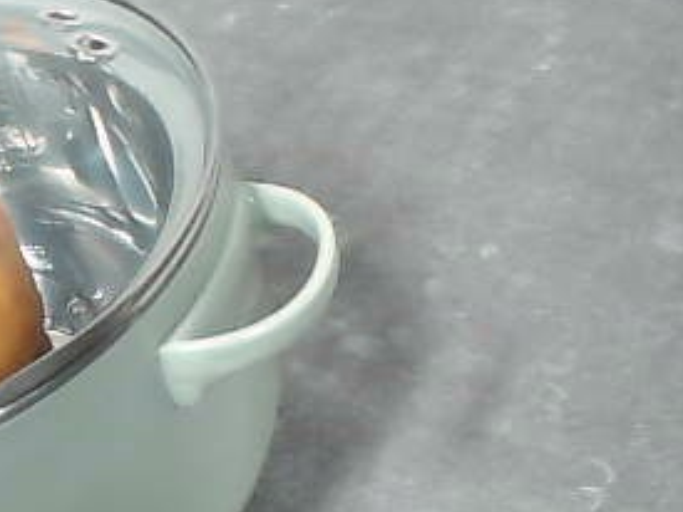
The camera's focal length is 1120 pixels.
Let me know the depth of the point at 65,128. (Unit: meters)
About 0.391 m
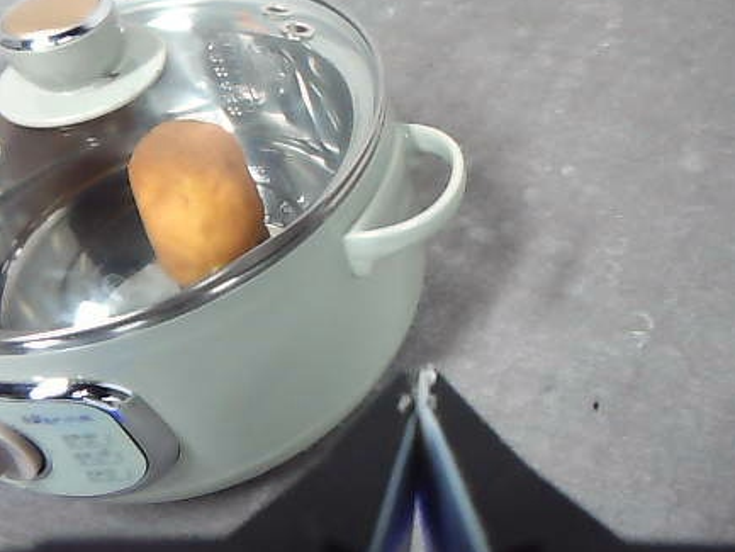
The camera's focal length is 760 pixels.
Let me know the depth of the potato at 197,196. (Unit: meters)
About 0.351 m
